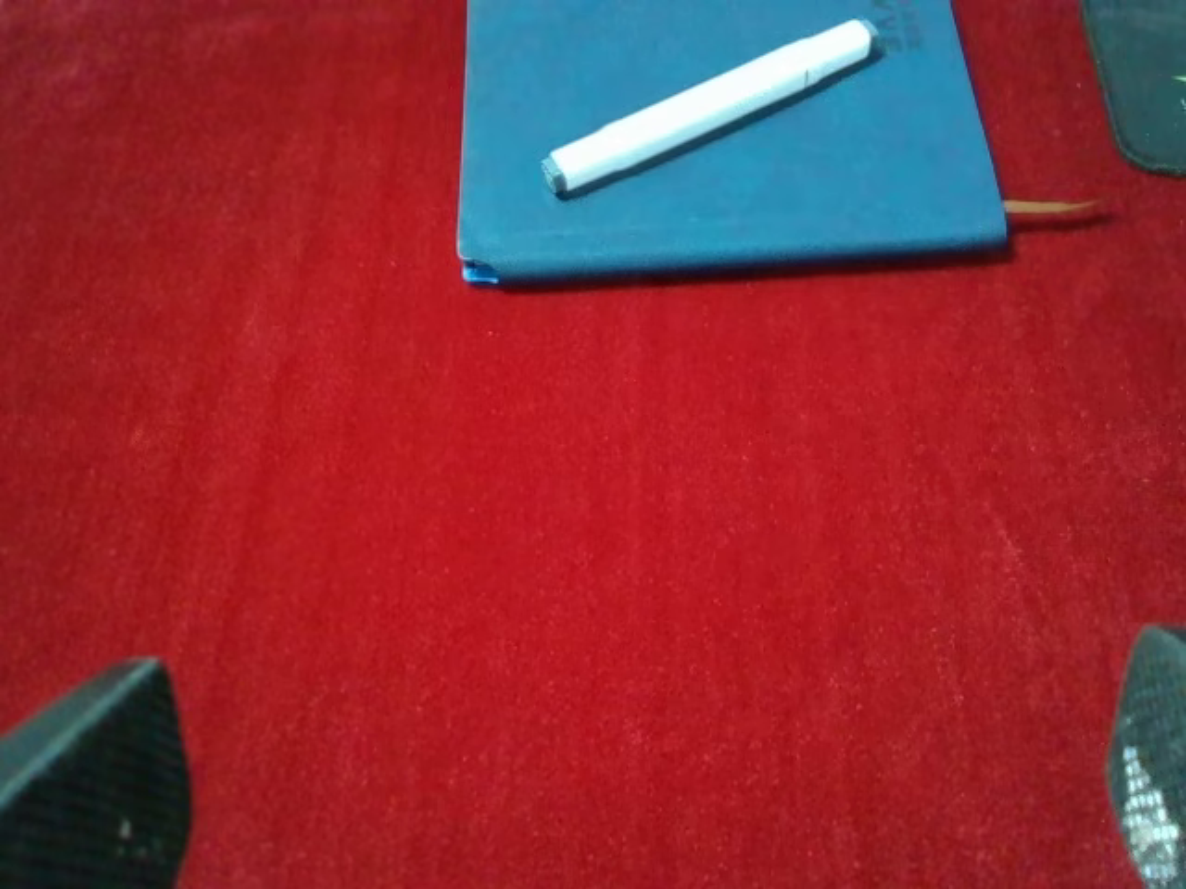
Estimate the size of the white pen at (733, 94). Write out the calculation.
True span ≈ 15.3 cm
Edges: (545, 179), (875, 32)
Span in the image = sqrt((875 - 545)^2 + (179 - 32)^2) = 361 px
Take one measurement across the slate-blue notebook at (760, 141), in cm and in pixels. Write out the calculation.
True span ≈ 20.8 cm
Edges: (464, 141), (984, 141)
Span in the image = 984 - 464 = 520 px
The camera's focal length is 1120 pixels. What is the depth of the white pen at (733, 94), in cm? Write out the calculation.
Depth = focal length * true span / span in the image = 1120 * 15.3 / 361 = 47.5 cm
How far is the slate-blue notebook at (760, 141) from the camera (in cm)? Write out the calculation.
Depth = focal length * true span / span in the image = 1120 * 20.8 / 520 = 44.8 cm
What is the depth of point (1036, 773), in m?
0.34
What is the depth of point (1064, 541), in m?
0.37
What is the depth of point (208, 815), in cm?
34.6
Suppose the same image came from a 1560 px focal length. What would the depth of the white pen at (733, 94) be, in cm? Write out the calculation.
Depth = focal length * true span / span in the image = 1560 * 15.3 / 361 = 66.1 cm
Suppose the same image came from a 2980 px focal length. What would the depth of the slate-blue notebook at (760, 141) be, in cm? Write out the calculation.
Depth = focal length * true span / span in the image = 2980 * 20.8 / 520 = 119.2 cm
